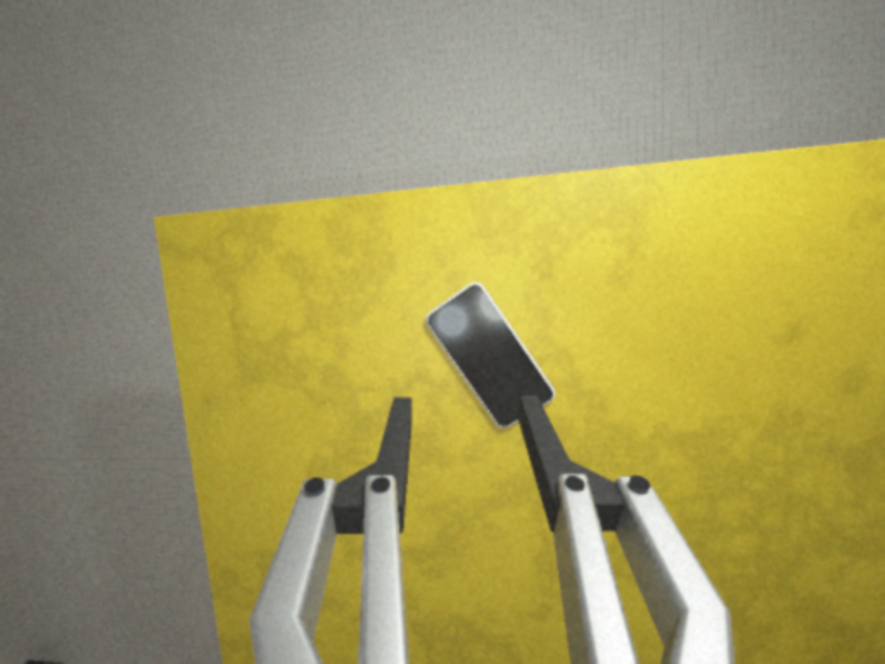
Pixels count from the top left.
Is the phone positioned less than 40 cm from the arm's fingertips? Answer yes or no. Yes.
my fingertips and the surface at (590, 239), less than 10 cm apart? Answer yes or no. No.
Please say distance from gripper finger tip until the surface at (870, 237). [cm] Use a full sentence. The separation between the fingertips and the surface at (870, 237) measures 43.3 cm.
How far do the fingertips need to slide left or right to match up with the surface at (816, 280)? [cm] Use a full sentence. The off-center distance of the surface at (816, 280) from the gripper centerline is 32.9 cm to the right.
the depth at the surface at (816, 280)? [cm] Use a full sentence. In this image, the depth of the surface at (816, 280) is roughly 35.4 cm.
